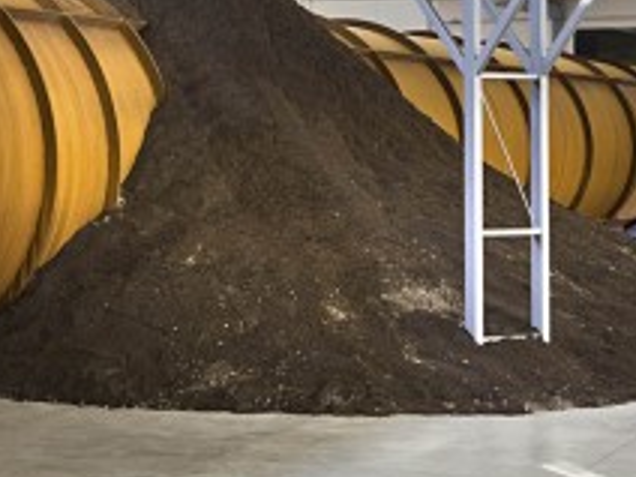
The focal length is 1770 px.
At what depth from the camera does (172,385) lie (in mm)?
9647

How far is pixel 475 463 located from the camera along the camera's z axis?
8.00 metres

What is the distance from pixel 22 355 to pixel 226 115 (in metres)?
2.74

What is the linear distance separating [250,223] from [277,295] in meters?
0.88

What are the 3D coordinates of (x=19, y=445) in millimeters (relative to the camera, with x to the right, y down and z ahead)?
(-1403, 976, 8317)

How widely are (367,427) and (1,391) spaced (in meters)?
2.20

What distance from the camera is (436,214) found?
475 inches

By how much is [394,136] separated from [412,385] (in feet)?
12.9

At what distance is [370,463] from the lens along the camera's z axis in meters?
7.98

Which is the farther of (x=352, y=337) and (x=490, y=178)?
(x=490, y=178)

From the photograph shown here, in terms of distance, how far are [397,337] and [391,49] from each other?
8.84 meters

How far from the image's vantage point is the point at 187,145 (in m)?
12.1

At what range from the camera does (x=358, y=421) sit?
29.9 feet

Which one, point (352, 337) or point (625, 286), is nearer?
point (352, 337)

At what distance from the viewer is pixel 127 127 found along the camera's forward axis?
39.4 feet

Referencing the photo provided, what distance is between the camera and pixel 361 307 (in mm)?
10327

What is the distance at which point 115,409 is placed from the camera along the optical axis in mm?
9411

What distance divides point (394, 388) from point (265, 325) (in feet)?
3.17

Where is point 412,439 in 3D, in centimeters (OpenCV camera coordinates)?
(44, 95, 861)

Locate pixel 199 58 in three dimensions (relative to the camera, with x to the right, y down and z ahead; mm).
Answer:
(-861, -1312, 12857)
